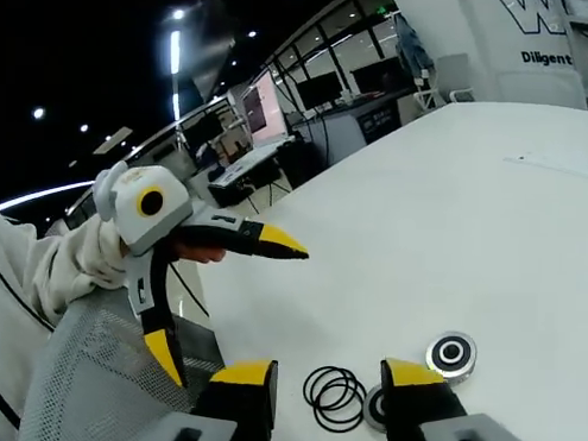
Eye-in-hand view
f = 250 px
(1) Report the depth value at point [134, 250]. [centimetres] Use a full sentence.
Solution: Seen from the camera, point [134, 250] lies at a depth of 19.8 cm.
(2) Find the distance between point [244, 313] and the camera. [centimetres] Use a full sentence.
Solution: In this image, the depth of point [244, 313] is roughly 33.3 cm.
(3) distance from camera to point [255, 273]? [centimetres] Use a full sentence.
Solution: Looking through the camera, point [255, 273] is about 41.0 cm away.
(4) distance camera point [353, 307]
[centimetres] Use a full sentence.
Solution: The z-distance from the camera to point [353, 307] is 25.4 cm.
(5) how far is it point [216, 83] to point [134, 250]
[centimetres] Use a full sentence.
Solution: The actual distance between point [216, 83] and point [134, 250] is close to 74.1 cm.
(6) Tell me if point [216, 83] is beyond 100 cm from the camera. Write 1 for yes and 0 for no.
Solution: 0
